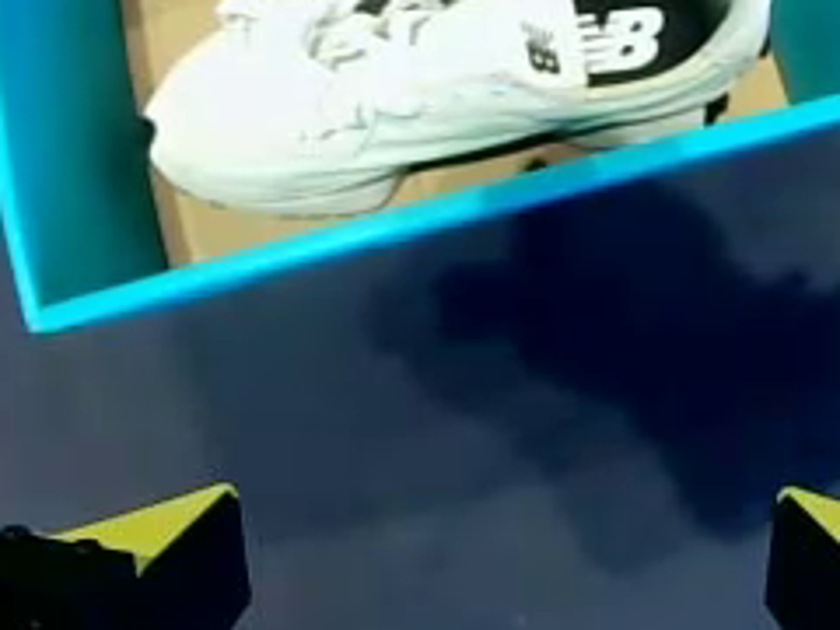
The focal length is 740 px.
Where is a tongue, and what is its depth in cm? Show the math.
Location: (512, 29)
Endpoints: (425, 28), (575, 28)
Span in pixels = 575 − 425 = 150 px
Real span ≈ 6.0 cm
Distance from the camera = focal length × real span ÷ span in pixels = 740 × 6.0 ÷ 150 = 29.6 cm
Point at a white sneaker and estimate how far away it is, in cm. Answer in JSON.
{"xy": [302, 110], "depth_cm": 29.2}
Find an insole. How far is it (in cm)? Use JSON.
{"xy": [645, 29], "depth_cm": 33.8}
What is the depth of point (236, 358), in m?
0.38
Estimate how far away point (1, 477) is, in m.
0.37
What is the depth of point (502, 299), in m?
0.38
